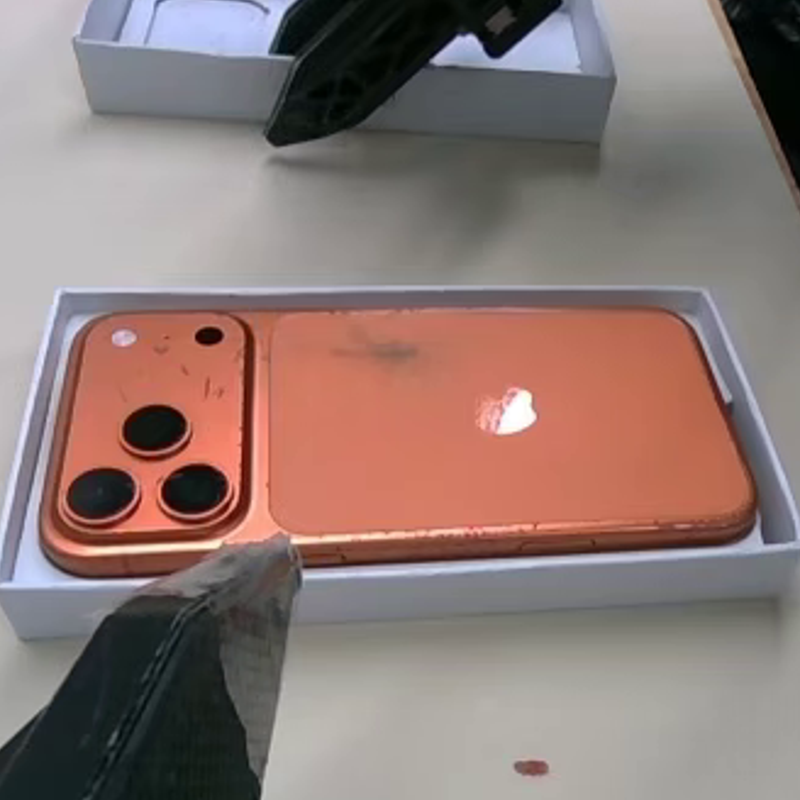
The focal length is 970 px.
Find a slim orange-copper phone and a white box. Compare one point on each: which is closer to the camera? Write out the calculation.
Slim orange-copper phone: at (362, 432), depth ~ 23.0 cm
White box: at (47, 603), depth ~ 19.6 cm
Comparison: 19.6 < 23.0
Closer: white box
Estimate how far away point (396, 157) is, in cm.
31.5
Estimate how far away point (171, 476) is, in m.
0.213
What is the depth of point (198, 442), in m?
0.221
